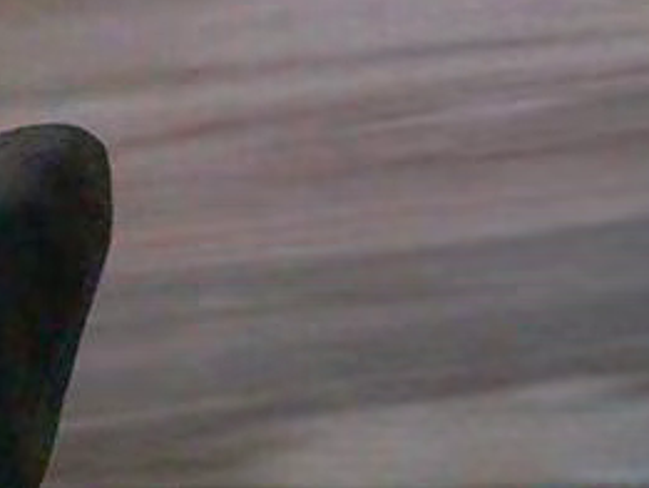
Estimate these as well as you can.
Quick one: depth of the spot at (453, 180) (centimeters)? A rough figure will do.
The depth is 30cm.
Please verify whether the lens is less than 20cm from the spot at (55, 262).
Yes.
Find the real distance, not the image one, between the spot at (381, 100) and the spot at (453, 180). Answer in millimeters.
roughly 56mm
